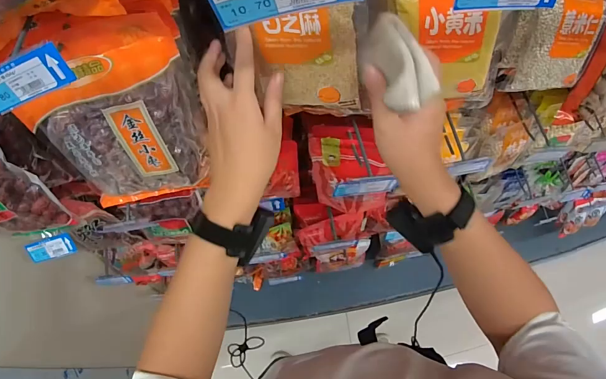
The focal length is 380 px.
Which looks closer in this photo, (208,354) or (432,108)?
(432,108)

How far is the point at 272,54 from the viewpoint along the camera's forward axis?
1.221ft

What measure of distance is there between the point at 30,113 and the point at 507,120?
0.77 m

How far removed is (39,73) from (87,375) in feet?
2.56

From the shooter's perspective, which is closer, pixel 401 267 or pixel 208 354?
pixel 208 354

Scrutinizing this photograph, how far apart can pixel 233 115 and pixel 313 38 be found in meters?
0.11

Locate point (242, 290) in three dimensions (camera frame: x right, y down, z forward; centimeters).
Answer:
(-22.1, 37.4, 136.9)

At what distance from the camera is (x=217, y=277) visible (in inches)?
14.50

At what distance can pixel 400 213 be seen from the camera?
42.2 cm

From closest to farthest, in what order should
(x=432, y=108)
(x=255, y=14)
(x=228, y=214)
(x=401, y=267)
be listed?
(x=255, y=14), (x=432, y=108), (x=228, y=214), (x=401, y=267)

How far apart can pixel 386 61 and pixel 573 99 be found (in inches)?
15.84

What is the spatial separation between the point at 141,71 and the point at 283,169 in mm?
348

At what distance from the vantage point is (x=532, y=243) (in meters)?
1.32

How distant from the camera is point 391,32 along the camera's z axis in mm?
316

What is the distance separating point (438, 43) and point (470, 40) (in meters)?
0.04

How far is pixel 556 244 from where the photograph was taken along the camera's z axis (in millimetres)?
1295

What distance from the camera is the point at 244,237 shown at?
0.39 meters

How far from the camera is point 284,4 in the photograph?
23.4 centimetres

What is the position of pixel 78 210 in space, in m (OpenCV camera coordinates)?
(-0.421, 0.036, 0.627)

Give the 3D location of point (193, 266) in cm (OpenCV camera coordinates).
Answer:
(-10.9, 7.7, 36.3)

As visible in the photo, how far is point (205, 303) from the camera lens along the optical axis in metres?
0.36

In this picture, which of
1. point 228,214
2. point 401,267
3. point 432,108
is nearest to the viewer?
point 432,108
